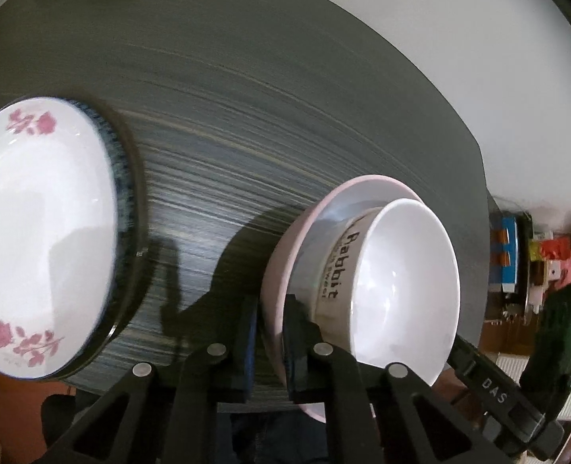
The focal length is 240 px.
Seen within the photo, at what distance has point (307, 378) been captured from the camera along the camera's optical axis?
0.225 ft

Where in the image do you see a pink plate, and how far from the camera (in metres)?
(274, 272), 0.114 metres

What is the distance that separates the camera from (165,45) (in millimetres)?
147

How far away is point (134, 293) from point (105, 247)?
0.034m

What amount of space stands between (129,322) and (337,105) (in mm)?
264

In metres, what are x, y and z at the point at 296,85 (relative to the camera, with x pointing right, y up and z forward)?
(0.012, 0.142, 0.206)

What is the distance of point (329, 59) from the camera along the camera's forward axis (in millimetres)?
235

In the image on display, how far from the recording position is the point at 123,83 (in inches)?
5.16

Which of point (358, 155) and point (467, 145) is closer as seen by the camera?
point (358, 155)

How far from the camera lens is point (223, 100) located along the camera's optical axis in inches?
6.69

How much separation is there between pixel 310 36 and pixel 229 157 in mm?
208

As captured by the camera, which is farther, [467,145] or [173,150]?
[467,145]

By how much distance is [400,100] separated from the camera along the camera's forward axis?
30.0 cm

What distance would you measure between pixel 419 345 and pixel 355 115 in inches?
9.13

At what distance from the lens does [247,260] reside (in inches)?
6.57

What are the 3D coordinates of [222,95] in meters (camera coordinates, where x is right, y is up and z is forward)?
(-0.049, 0.109, 0.169)

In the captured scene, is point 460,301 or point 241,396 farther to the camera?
point 460,301

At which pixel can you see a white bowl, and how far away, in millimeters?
[401, 288], 169 millimeters

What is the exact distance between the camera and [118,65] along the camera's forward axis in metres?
0.128

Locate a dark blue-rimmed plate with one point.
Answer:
[125,208]
